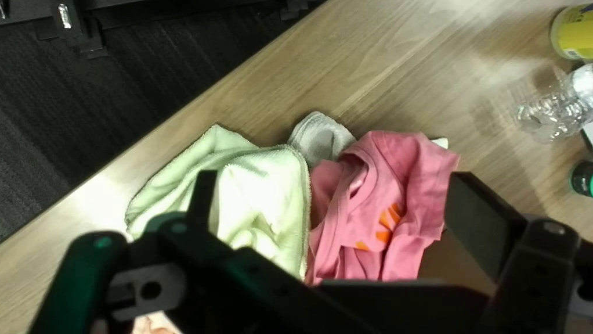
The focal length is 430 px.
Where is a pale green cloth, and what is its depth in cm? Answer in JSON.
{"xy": [260, 205], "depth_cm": 42.2}
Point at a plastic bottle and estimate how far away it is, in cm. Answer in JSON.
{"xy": [585, 97], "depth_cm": 51.5}
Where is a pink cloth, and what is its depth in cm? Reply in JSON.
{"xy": [379, 190], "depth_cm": 41.6}
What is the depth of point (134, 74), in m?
1.131
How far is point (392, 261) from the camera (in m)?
0.419
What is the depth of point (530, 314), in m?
0.077
